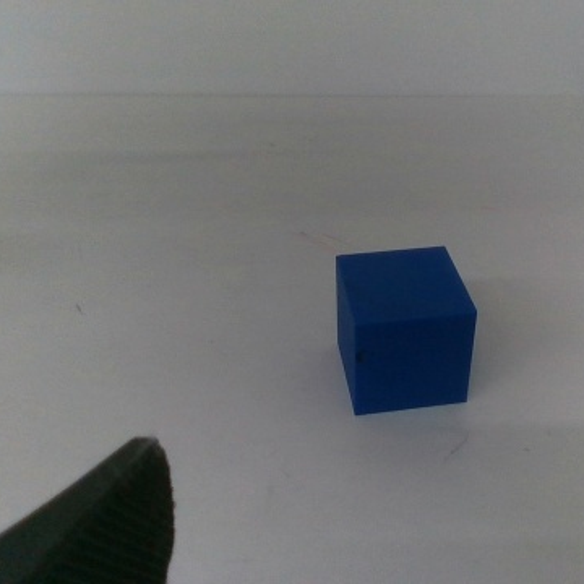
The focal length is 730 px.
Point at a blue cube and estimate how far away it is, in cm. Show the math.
Location: (407, 313)
Edge pixels: (400, 250), (413, 407)
Span in the image = sqrt((413 - 400)^2 + (407 - 250)^2) = 158 px
True span ≈ 6.8 cm
Depth = focal length * true span / span in the image = 730 * 6.8 / 158 = 31.4 cm
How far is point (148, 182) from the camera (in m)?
0.495
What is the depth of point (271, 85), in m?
0.622
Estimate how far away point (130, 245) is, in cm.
42.8
